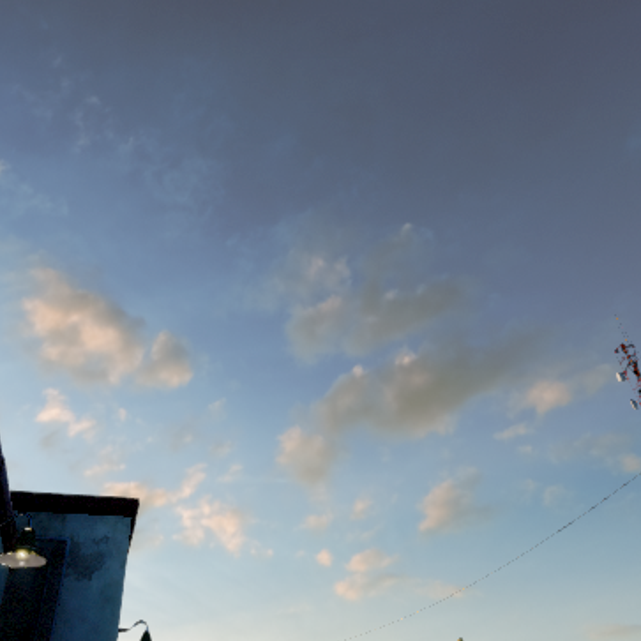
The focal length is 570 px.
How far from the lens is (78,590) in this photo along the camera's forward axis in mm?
8144

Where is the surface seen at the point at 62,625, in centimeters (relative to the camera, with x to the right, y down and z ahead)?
(-357, 407, 785)

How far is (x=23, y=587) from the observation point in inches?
312

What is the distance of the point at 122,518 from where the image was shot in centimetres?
889

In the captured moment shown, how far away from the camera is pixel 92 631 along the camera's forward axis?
7948mm

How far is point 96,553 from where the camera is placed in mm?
8486

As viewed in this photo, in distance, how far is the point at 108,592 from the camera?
8266 millimetres

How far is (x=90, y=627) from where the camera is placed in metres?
7.96

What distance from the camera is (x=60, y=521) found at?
8547mm

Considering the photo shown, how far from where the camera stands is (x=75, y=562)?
832 centimetres
